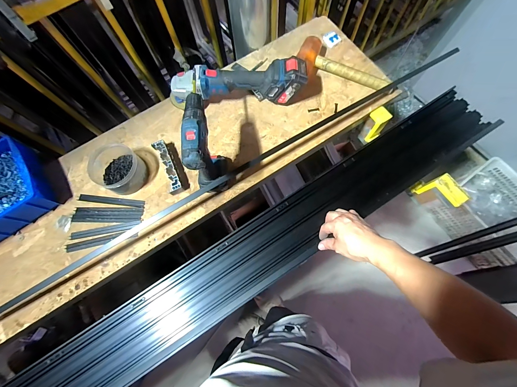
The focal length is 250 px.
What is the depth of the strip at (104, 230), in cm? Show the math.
Edges: (70, 236), (139, 224)
Actual size: about 17.6 cm
Size in pixels = sqrt((139 - 70)^2 + (236 - 224)^2) = 70 px
Distance = focal length * actual size / size in pixels = 250 * 17.6 / 70 = 62.9 cm
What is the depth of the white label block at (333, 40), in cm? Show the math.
Edges: (323, 43), (338, 34)
Actual size: about 5.4 cm
Size in pixels = sqrt((338 - 323)^2 + (43 - 34)^2) = 17 px
Distance = focal length * actual size / size in pixels = 250 * 5.4 / 17 = 79.4 cm
